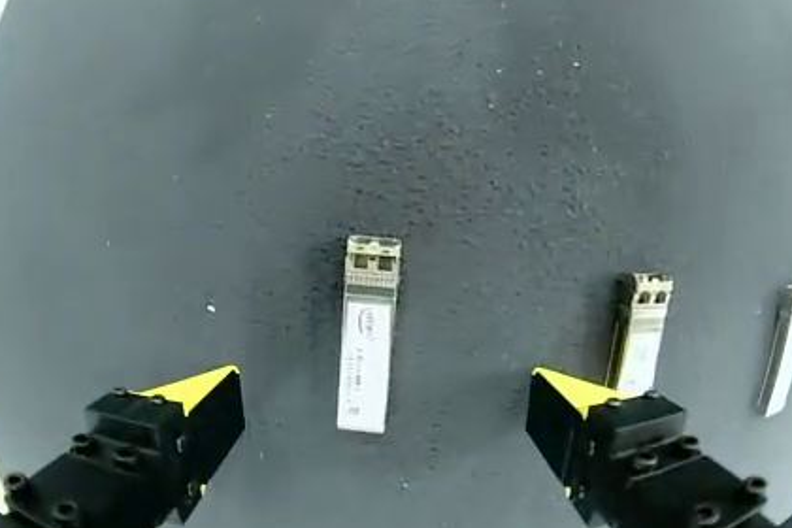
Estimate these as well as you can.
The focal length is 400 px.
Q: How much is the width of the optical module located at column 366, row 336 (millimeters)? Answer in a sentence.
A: The optical module located at column 366, row 336 is approximately 14 millimeters in width.
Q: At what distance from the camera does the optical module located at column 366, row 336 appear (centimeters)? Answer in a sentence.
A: The distance from the camera to the optical module located at column 366, row 336 is 10.5 centimeters.
